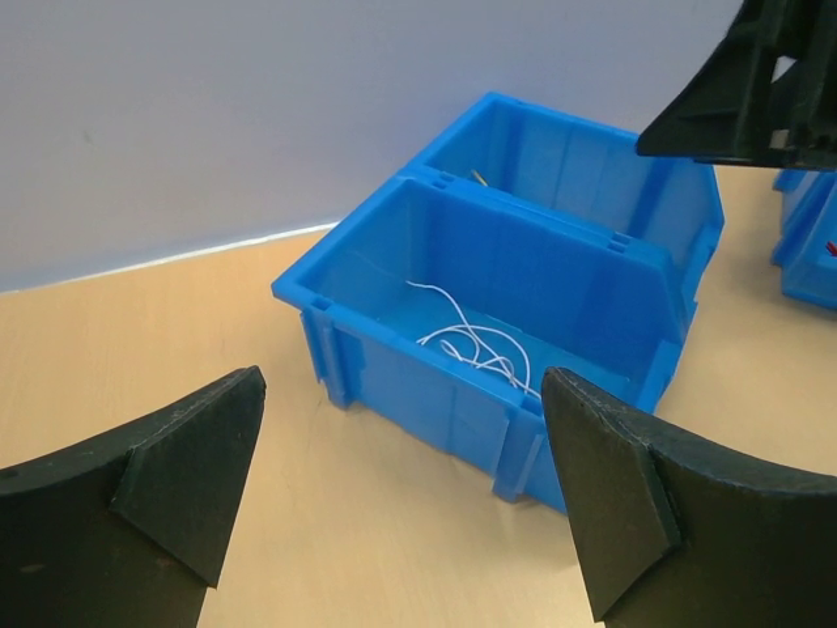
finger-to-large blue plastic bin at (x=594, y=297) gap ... 253 millimeters.
